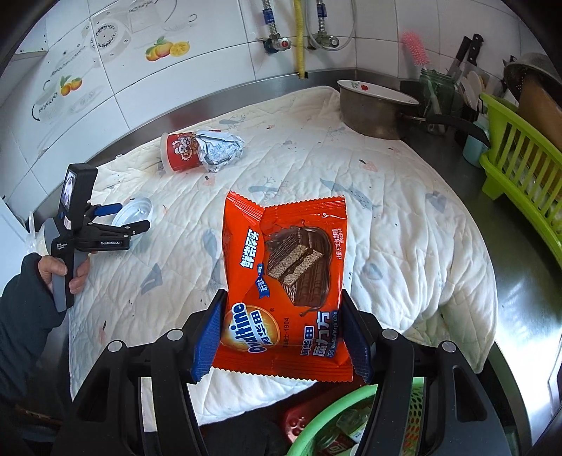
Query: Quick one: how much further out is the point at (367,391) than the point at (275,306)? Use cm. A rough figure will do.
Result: 9
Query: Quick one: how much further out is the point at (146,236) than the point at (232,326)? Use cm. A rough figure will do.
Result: 20
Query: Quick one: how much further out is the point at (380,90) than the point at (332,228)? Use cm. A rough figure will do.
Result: 28
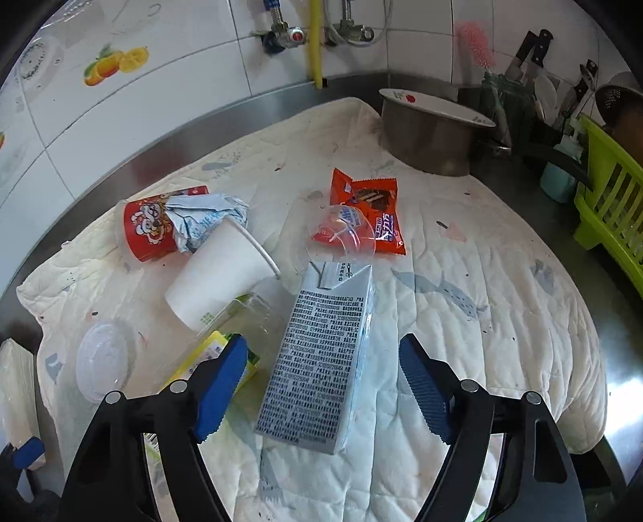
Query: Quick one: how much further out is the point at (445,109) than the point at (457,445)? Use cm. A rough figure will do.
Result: 27
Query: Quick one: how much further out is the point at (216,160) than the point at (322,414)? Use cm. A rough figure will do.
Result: 22
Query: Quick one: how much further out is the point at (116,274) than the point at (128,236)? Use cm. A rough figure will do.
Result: 6
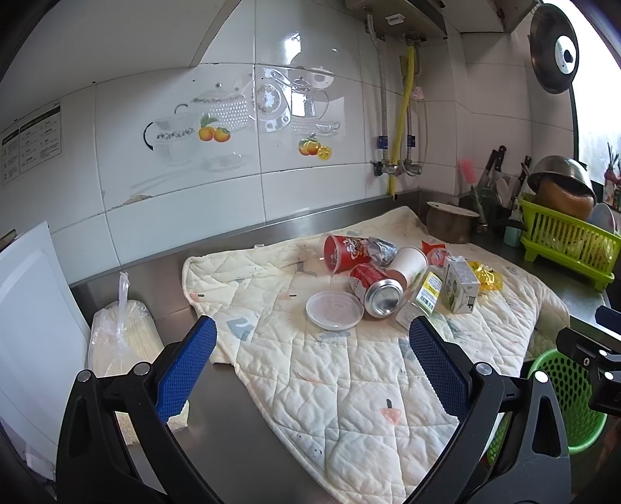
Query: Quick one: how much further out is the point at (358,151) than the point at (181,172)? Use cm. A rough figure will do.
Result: 25
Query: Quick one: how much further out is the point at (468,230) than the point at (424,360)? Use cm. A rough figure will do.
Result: 52
